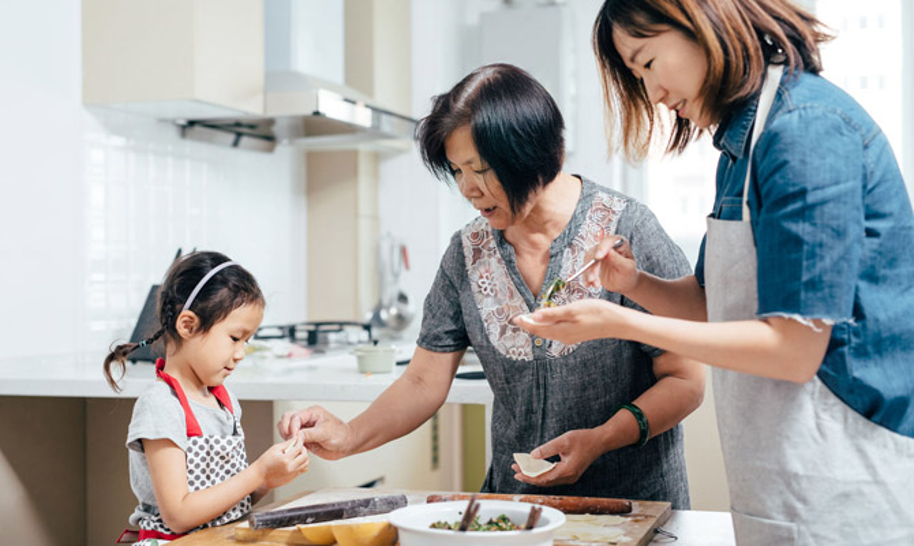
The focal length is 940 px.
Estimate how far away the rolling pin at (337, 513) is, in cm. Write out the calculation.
Opposite edges: (248, 522), (408, 502)
Real span ≈ 21.2 cm
Span in pixels = sqrt((408 - 248)^2 + (522 - 502)^2) = 161 px
Depth = focal length * real span / span in pixels = 940 * 21.2 / 161 = 123.8 cm
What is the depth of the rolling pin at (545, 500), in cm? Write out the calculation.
Opposite edges: (426, 499), (633, 507)
Real span ≈ 28.1 cm
Span in pixels = sqrt((633 - 426)^2 + (507 - 499)^2) = 207 px
Depth = focal length * real span / span in pixels = 940 * 28.1 / 207 = 127.6 cm
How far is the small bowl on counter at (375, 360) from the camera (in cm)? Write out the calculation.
Opposite edges: (355, 360), (396, 360)
Real span ≈ 10.2 cm
Span in pixels = 396 - 355 = 41 px
Depth = focal length * real span / span in pixels = 940 * 10.2 / 41 = 233.9 cm
